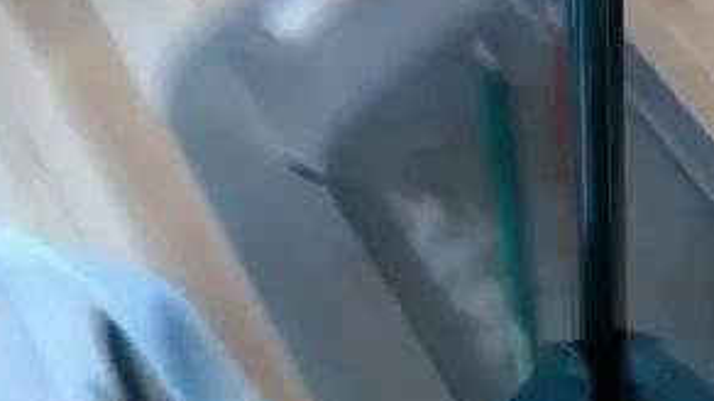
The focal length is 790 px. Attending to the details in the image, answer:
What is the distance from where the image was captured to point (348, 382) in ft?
1.078

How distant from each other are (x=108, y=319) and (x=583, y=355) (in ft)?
1.095

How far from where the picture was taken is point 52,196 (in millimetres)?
433

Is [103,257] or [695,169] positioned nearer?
[695,169]

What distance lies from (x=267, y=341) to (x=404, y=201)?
0.278ft

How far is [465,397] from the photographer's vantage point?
30.1 cm

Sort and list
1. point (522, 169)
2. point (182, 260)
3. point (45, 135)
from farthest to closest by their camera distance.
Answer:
1. point (45, 135)
2. point (182, 260)
3. point (522, 169)

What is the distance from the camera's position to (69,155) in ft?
1.428

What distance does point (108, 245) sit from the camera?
409mm

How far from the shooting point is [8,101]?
0.466 m

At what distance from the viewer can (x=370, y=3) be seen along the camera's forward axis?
328 mm

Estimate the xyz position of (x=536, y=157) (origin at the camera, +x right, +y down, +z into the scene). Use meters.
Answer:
(0.072, -0.017, 0.311)

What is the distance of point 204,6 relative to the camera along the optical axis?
0.417 meters

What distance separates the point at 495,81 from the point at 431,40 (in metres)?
0.036

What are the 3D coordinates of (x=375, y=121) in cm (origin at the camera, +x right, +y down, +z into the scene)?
(0.9, -3.4, 35.2)

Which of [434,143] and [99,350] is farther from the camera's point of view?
[99,350]

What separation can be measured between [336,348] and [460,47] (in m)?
0.137

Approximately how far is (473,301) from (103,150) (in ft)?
0.698

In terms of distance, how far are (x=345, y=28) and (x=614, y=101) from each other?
25.5 cm

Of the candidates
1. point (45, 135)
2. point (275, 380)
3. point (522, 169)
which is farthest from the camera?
point (45, 135)

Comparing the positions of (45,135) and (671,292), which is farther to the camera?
(45,135)

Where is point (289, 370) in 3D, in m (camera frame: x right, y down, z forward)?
(-0.027, 0.072, 0.344)

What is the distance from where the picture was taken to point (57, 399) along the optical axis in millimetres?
400
